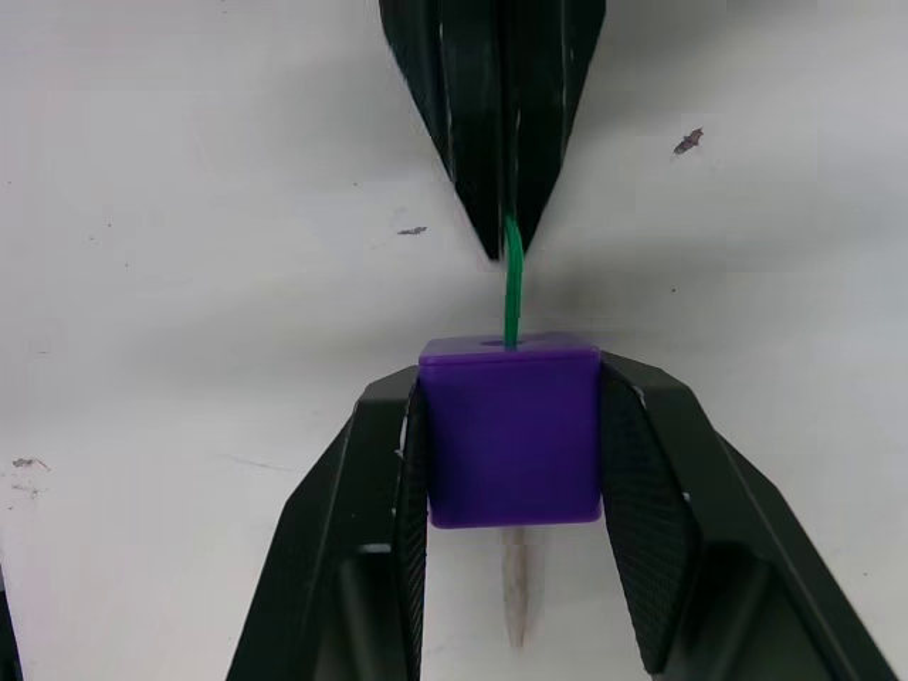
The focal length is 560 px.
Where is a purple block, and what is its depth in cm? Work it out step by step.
Position in the image: (512, 412)
Edge pixels: (508, 349), (516, 524)
Size in the image = √((516 - 508)² + (524 - 349)²) = 175 px
Real size ≈ 2.8 cm
Depth = focal length · real size / size in the image = 560 · 2.8 / 175 = 9.0 cm
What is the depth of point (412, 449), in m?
0.074
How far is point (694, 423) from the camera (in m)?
0.069
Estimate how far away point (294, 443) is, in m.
0.115
